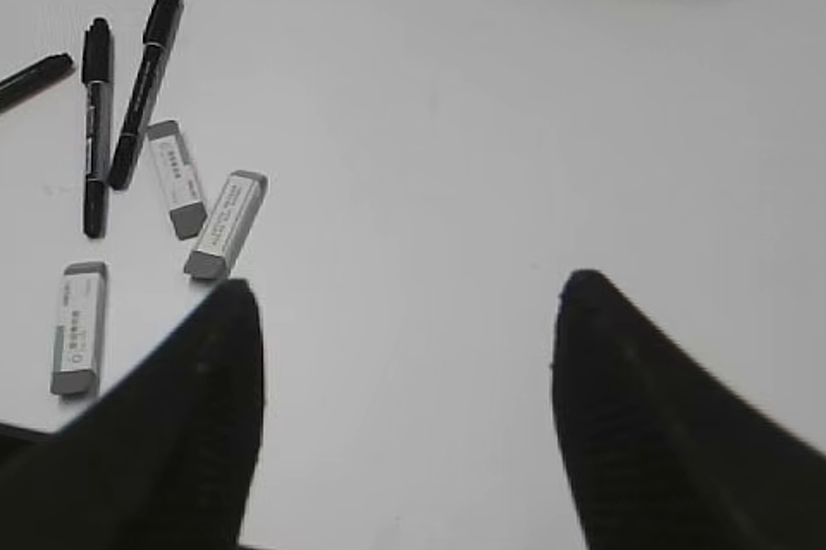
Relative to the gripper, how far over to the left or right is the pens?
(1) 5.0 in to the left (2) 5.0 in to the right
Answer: (1) 5.0 in to the left
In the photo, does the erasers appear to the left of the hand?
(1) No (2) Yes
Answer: (2) Yes
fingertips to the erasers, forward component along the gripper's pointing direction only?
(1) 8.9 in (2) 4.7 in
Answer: (1) 8.9 in
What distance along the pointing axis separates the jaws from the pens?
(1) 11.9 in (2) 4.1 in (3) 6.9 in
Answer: (1) 11.9 in
